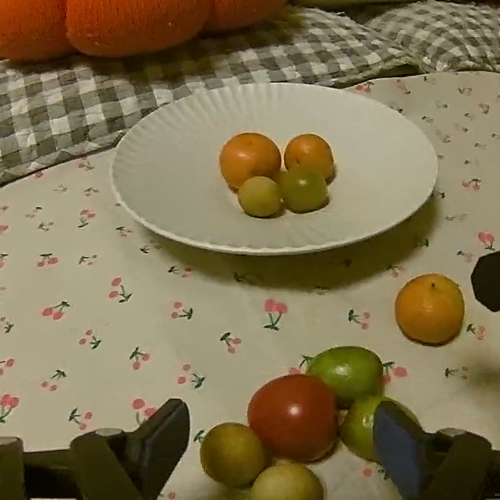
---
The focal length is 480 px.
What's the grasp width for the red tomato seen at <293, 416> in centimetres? 3.7 cm
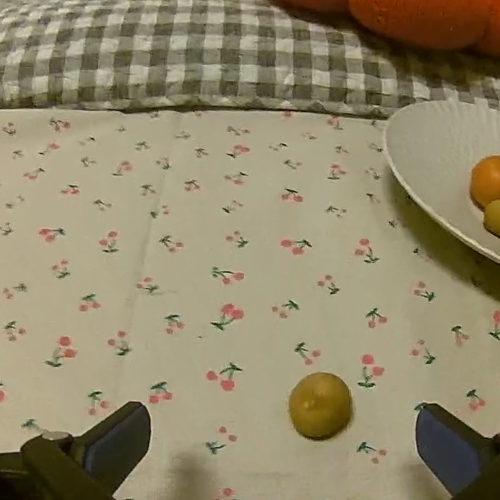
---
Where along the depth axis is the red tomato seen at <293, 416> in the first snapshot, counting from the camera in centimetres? 18.4 cm
